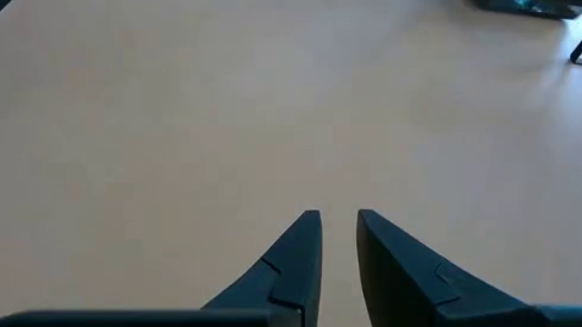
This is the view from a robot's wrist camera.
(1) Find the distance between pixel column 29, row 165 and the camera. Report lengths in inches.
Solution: 9 in
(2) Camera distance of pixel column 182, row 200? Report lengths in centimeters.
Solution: 22 cm
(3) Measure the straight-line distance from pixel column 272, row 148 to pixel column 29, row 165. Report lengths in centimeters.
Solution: 14 cm
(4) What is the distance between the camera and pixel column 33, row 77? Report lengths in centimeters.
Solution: 27 cm
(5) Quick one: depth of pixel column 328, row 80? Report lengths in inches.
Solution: 12 in
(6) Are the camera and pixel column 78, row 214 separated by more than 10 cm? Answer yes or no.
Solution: yes
